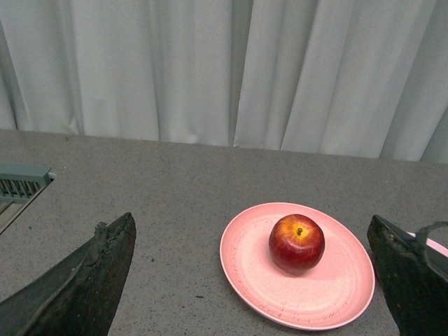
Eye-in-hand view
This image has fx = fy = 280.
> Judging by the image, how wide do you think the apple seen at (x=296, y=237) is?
Approximately 7.5 centimetres
